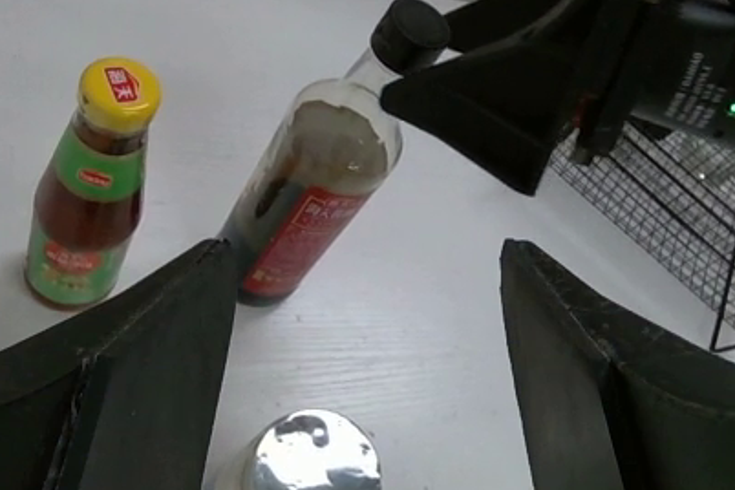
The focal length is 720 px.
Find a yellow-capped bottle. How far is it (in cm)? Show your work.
Pixel: (86, 209)
Edge pixels: (44, 175), (141, 191)
Size in the image = √((141 - 44)² + (191 - 175)²) = 98 px
Physical size ≈ 4.5 cm
Depth = focal length · physical size / size in the image = 720 · 4.5 / 98 = 33.1 cm
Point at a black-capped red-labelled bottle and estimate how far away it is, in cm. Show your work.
Pixel: (335, 150)
Edge pixels: (282, 123), (383, 180)
Size in the image = √((383 - 282)² + (180 - 123)²) = 116 px
Physical size ≈ 5.9 cm
Depth = focal length · physical size / size in the image = 720 · 5.9 / 116 = 36.6 cm
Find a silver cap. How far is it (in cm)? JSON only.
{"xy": [313, 474], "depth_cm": 28.4}
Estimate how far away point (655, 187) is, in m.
0.76
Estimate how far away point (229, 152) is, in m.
0.54
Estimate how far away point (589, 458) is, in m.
0.08
